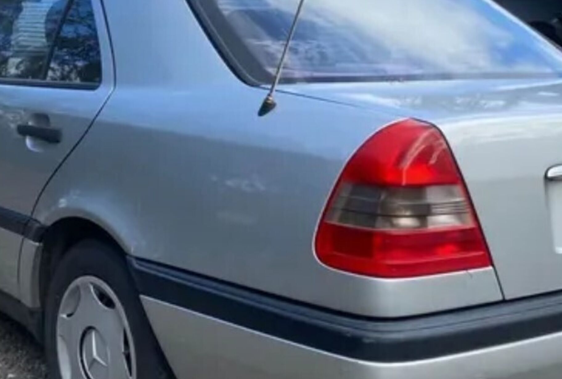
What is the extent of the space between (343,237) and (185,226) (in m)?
0.48

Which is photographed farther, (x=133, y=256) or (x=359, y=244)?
(x=133, y=256)

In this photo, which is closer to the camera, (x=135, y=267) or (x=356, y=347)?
(x=356, y=347)

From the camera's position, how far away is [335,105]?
91.2 inches

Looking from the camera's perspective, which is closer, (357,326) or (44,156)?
(357,326)

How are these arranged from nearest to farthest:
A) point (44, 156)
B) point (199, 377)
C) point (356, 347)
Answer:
point (356, 347) < point (199, 377) < point (44, 156)

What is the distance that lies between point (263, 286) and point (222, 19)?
2.75ft

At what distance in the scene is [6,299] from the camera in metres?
3.37

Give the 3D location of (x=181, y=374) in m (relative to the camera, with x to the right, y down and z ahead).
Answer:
(-0.26, 0.49, 2.55)

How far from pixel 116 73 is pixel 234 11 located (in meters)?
0.40

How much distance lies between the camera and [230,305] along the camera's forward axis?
7.70 feet

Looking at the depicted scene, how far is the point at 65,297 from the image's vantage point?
2969mm

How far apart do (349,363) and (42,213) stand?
50.6 inches

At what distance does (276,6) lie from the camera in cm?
285

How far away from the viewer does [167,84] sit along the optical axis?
106 inches

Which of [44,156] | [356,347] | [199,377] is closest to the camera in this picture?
[356,347]

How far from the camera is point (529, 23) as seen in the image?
11940 millimetres

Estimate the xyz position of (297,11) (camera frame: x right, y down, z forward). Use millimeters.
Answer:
(43, -470, 2592)

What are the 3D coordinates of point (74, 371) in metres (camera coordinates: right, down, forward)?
(-0.64, 0.56, 2.98)

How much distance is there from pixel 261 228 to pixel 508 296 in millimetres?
595

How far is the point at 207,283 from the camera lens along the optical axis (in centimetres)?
241

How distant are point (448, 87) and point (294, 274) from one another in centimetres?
79

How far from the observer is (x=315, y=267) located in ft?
7.15
